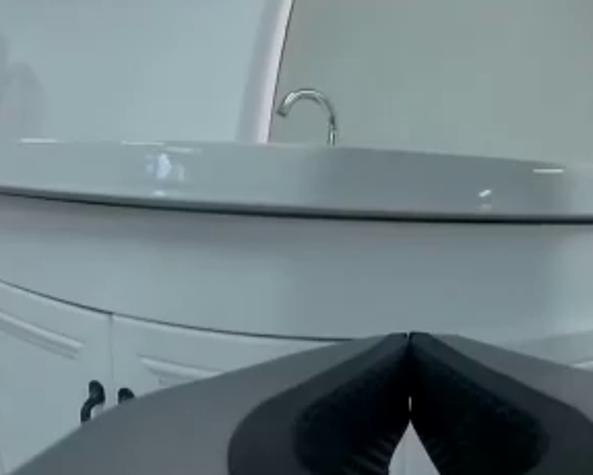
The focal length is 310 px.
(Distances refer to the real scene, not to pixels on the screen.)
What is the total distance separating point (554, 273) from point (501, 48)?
39.18 inches

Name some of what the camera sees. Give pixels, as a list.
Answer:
- cabinet doors (40,366)

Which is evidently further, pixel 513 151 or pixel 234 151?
pixel 513 151

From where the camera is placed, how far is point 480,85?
2.582ft

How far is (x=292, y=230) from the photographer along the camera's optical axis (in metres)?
0.244

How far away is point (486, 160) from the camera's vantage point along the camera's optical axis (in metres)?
0.197

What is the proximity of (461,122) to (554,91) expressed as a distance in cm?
39.0

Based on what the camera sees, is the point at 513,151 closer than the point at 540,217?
No

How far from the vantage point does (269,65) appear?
885 mm

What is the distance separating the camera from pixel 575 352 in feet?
0.621

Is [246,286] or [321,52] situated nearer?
[246,286]

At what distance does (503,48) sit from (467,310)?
1043mm

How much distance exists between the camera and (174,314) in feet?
0.874

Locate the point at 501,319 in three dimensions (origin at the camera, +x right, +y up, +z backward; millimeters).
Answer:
(155, -71, -209)

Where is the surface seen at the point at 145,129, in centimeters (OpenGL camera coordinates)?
(-41.6, 27.2, -82.4)

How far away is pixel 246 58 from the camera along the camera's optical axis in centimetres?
76.9

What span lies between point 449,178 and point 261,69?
793 mm

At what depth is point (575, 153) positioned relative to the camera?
2.320 feet
